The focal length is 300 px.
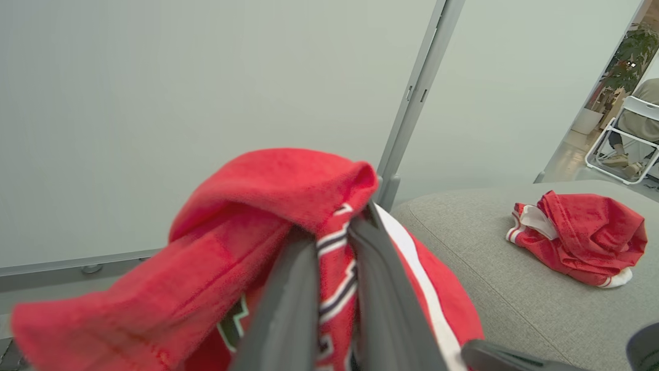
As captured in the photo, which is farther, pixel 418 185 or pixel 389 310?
pixel 418 185

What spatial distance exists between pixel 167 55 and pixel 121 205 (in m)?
0.29

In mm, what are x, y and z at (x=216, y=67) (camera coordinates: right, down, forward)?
(-190, -200, 496)

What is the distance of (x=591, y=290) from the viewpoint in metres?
0.41

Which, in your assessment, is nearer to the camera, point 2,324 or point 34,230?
point 2,324

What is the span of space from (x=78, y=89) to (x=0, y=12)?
0.12 m

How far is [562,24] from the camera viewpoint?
2.857ft

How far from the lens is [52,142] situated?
17.28 inches

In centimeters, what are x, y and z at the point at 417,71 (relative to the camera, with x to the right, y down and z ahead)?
(21.7, -27.9, 72.1)

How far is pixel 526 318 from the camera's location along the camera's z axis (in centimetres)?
38.1

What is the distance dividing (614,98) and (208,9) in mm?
5086

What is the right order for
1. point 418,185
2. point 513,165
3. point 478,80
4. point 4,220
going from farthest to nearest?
point 513,165
point 418,185
point 478,80
point 4,220

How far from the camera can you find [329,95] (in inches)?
24.96

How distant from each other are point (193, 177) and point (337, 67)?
36.3cm

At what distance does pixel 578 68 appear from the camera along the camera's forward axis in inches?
41.43

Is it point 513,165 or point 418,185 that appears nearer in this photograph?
point 418,185

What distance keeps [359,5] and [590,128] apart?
4.87 metres

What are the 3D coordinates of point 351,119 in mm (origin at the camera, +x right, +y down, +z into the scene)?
(52, -154, 698)

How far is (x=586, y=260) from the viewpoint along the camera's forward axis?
40.7 centimetres

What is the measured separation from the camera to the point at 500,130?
102.1 cm

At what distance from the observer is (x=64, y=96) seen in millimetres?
416

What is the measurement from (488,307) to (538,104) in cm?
95.2

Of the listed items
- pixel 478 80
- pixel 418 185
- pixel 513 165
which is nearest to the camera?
pixel 478 80
